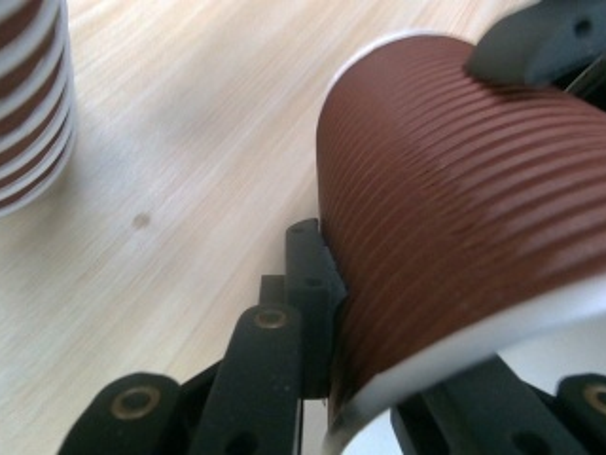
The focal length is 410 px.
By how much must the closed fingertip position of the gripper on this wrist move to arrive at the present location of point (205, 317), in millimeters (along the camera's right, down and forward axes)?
(-45, 29, 50)

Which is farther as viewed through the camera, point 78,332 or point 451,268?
point 78,332

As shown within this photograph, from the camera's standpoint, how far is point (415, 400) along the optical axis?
0.066 m

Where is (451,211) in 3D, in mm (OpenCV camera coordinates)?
(25, -3, 71)

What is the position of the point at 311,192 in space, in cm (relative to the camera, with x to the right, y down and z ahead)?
(0.4, -1.7, 20.3)

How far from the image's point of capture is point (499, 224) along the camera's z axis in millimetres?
65

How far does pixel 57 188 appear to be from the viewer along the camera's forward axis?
15.3 centimetres

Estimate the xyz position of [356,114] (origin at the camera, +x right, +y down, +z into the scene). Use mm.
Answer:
(14, -29, 107)

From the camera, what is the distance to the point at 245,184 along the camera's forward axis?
18.9cm

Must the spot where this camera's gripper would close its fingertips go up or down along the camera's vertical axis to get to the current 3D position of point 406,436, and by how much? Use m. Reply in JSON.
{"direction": "down", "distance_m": 0.026}

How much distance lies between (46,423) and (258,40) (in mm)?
194

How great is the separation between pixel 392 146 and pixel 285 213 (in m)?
0.110

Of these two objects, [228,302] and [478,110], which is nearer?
[478,110]

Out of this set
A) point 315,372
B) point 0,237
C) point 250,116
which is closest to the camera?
point 315,372

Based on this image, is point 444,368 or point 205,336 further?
point 205,336

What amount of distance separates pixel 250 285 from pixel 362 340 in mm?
106

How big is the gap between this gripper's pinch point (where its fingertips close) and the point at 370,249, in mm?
34

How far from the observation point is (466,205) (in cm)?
7.0

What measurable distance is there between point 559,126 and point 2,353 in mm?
166

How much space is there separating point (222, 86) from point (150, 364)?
131 millimetres

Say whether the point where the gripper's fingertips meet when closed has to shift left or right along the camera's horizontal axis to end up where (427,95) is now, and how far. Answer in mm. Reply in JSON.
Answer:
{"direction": "right", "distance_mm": 21}

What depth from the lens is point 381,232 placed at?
0.263 ft

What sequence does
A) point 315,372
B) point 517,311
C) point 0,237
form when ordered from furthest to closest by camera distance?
point 0,237, point 315,372, point 517,311

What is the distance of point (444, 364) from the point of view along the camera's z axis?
6.2 centimetres

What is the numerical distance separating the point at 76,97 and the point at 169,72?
4.3cm

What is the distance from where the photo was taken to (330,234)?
0.326ft

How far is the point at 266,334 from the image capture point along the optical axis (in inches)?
2.70
